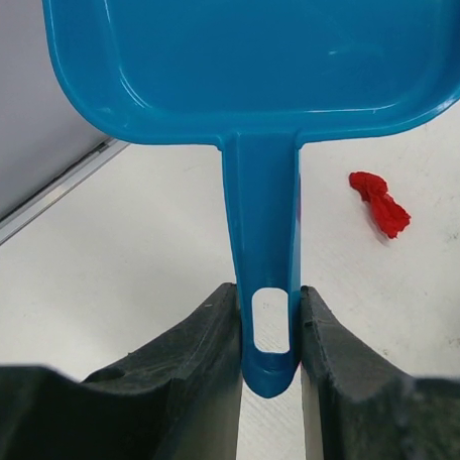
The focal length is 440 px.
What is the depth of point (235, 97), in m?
0.118
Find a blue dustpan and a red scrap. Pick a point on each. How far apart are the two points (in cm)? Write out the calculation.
Blue dustpan: at (256, 76), depth ≈ 11.6 cm
Red scrap: at (389, 215), depth ≈ 42.0 cm
Offset in the image plane ≈ 11.0 cm
Depth offset = 42.0 − 11.6 = 30.4 cm
Total distance = √(offset in the image plane² + depth offset²) = √(11.0² + 30.4²) = 32.3 cm
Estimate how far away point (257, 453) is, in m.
0.330
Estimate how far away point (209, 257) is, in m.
0.375
